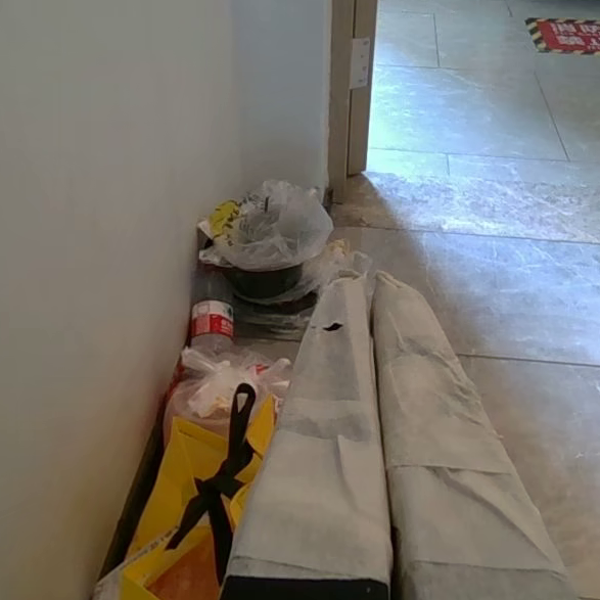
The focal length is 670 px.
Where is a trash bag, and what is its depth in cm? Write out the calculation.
Position in the image: (269, 229)
Endpoints: (209, 234), (329, 217)
Apparent span = sqrt((329 - 209)^2 + (234 - 217)^2) = 121 px
Real span ≈ 19.4 cm
Depth = focal length * real span / apparent span = 670 * 19.4 / 121 = 107.4 cm
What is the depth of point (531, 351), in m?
1.13
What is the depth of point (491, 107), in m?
1.93
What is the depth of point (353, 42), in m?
1.34
